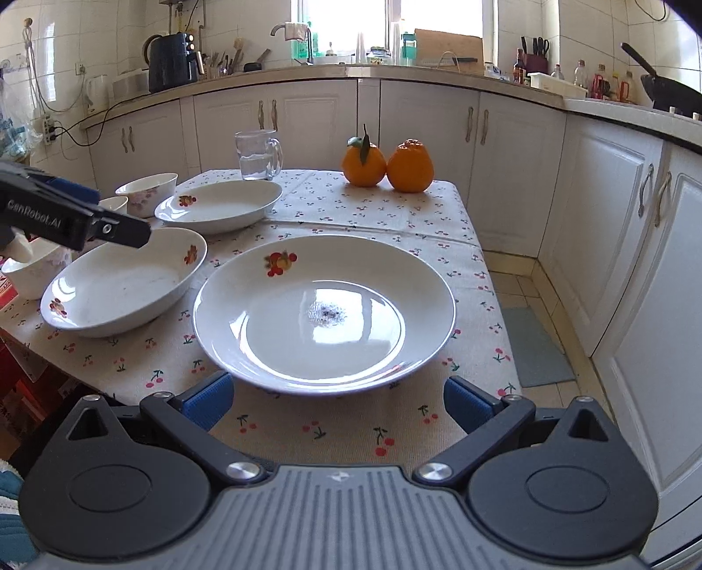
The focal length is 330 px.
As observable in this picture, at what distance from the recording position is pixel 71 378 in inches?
7.34

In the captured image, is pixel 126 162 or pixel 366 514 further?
pixel 126 162

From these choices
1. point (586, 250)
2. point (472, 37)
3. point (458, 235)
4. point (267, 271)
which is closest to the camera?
point (267, 271)

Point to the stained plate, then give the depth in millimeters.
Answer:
(325, 314), 250 millimeters

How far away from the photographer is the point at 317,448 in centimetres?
16.0

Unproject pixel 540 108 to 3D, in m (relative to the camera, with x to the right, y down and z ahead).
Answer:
(0.772, -0.744, 0.921)

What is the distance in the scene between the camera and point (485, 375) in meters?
0.202

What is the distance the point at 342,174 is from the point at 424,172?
0.620 feet

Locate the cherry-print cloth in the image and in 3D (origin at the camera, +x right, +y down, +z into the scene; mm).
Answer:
(342, 432), at (1, 72, 169)

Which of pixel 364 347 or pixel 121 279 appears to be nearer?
pixel 364 347

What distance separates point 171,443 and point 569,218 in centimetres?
132.9

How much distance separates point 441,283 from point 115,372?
0.251 meters

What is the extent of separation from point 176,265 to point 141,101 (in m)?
1.515

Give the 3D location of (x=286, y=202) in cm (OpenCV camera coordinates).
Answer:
(-8.3, -14.9, 47.6)

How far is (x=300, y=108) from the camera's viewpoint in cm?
114.5

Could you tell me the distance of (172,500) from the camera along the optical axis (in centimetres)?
4.4

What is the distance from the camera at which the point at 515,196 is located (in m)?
1.164

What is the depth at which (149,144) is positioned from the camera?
1323 millimetres

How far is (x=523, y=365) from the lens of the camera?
0.923 meters
